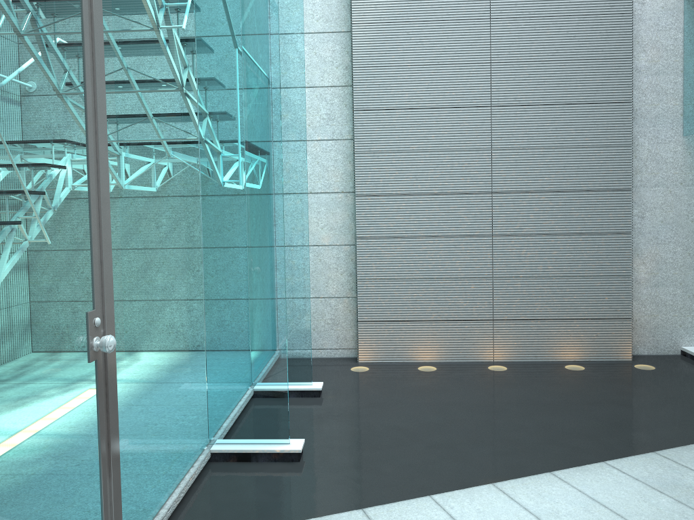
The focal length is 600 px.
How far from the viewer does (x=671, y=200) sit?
447cm

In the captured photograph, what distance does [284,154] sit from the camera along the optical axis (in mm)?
3648

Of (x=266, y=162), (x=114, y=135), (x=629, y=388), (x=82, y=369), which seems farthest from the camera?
(x=629, y=388)

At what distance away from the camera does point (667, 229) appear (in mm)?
4484

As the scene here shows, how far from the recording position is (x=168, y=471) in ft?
7.43

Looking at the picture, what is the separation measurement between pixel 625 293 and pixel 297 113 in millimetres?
2676

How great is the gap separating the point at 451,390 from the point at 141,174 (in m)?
2.46

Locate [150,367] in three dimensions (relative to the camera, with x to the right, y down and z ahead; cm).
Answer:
(-69, 45, 210)

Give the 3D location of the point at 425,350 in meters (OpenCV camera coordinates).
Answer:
(0.58, 0.82, 4.44)

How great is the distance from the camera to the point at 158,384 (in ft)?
7.15

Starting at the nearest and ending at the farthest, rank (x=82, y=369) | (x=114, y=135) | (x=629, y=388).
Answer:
(x=82, y=369)
(x=114, y=135)
(x=629, y=388)

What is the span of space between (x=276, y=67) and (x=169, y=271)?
1.04 meters

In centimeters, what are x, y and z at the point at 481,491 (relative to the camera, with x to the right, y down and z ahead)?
(51, 95, 227)

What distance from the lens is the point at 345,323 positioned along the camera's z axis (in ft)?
15.2

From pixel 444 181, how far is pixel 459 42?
3.28 feet

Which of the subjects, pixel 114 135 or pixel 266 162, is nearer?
pixel 114 135

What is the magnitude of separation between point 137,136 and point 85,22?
434 mm

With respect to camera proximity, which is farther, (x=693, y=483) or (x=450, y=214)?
(x=450, y=214)

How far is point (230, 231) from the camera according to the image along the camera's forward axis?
8.98 feet

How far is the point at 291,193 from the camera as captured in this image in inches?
144

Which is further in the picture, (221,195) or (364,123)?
(364,123)

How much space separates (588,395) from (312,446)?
5.76ft

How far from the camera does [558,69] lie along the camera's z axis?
4.28 m
